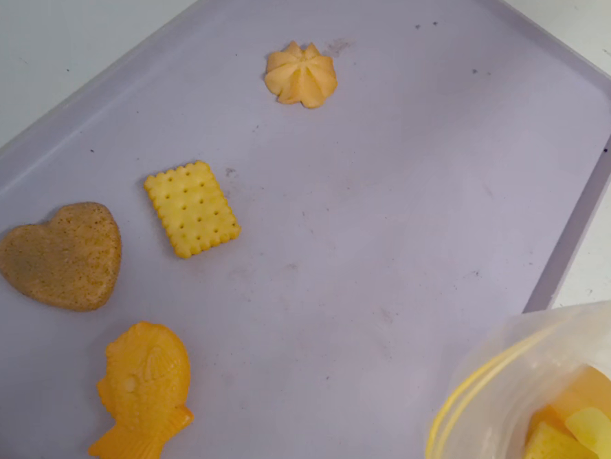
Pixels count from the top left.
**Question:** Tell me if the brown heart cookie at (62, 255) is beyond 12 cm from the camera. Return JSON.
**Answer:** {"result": true}

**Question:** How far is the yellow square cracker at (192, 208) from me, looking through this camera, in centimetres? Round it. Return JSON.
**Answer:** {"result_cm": 28}

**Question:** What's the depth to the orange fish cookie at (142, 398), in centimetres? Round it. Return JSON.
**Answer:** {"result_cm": 24}

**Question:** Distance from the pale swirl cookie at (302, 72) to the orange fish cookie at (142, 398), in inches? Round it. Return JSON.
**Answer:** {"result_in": 8}

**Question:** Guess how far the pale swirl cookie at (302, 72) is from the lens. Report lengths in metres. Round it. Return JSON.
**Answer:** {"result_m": 0.32}

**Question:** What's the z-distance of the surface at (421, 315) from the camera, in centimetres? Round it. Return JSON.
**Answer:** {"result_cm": 26}

